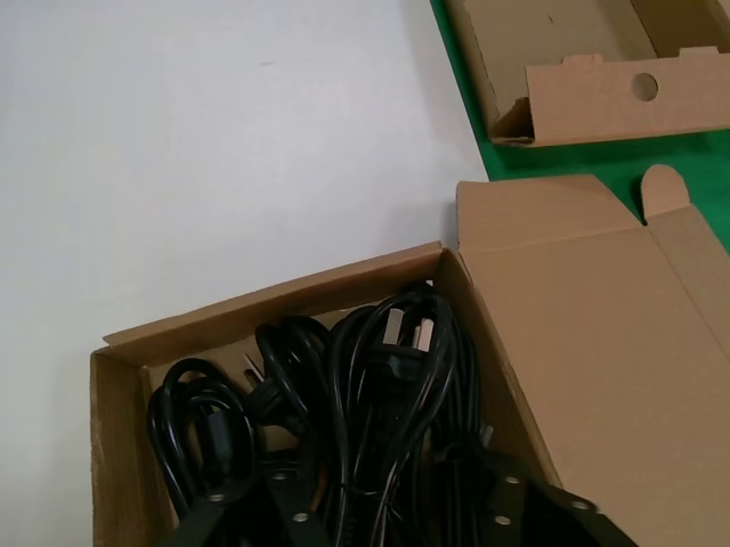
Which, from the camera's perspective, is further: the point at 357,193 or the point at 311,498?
the point at 357,193

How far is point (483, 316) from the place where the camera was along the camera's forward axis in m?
0.231

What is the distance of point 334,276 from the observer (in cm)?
22.9

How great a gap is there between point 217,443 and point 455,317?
5.47 inches

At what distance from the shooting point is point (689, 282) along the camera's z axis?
0.303 m

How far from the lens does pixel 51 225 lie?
0.279 m

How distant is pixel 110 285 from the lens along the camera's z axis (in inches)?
10.60

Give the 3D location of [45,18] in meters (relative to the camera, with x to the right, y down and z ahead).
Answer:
(-0.240, -0.192, 0.329)

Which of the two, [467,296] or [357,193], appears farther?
[357,193]

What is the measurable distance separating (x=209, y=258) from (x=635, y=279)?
278 mm

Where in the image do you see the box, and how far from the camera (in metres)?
(262, 302), 0.225 metres

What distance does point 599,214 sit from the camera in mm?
310

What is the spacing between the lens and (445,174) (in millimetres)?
320

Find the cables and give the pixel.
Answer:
(376, 376)

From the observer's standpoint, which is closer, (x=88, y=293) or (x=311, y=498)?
(x=311, y=498)

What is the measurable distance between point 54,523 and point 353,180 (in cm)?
25.7

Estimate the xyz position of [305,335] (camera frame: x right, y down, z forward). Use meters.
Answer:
(-0.033, 0.031, 0.236)

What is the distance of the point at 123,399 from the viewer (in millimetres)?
224

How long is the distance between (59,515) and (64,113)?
0.254 metres
